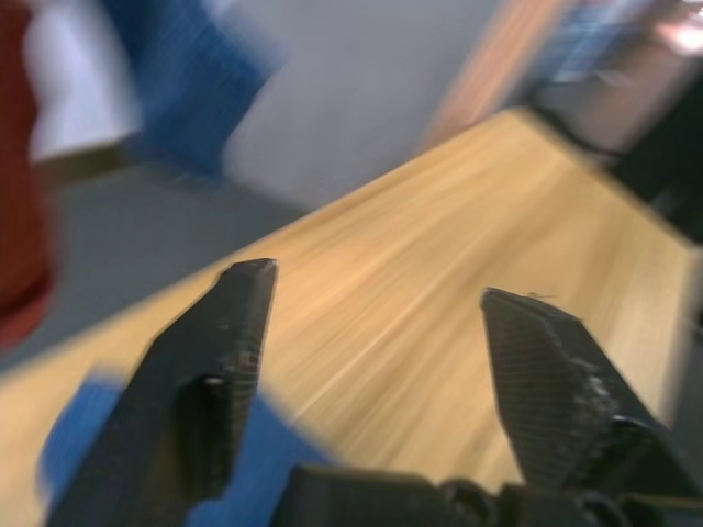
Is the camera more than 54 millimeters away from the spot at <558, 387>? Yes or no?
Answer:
Yes.
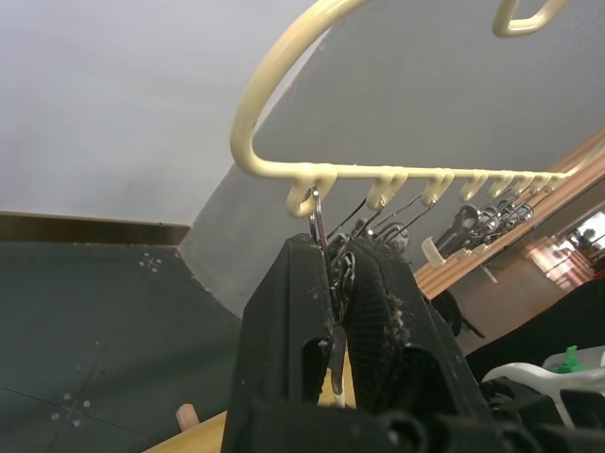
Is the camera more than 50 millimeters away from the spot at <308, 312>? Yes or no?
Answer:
Yes.
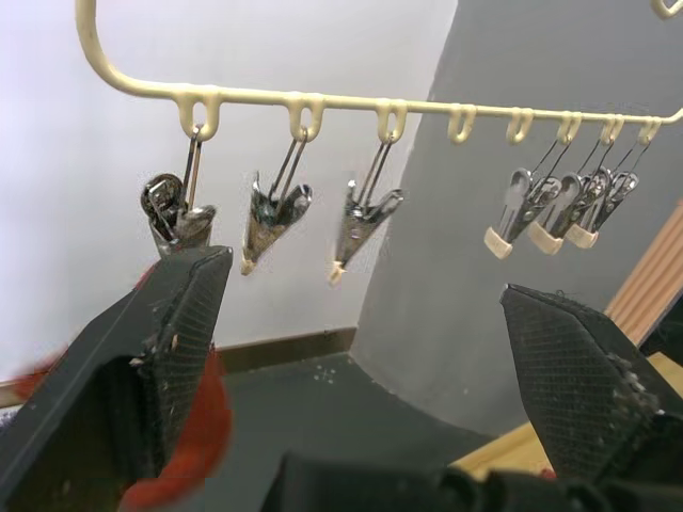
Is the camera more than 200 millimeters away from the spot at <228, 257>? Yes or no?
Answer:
No.
